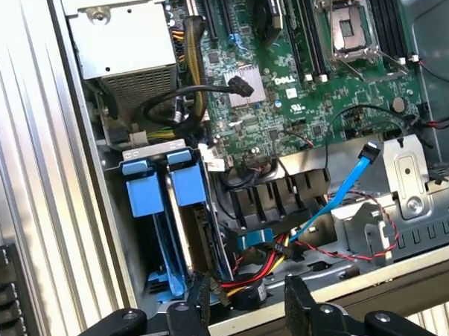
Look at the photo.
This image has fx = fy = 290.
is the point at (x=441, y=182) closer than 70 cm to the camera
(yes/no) Yes.
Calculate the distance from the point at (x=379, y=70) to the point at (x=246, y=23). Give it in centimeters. Around 19.2 cm.
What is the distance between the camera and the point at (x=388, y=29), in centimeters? Around 39.7 cm.
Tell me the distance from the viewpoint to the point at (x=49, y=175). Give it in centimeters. Around 34.5 cm.
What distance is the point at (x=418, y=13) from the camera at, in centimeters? Around 38.7 cm.
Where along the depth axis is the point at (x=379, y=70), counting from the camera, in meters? Around 0.398 m.
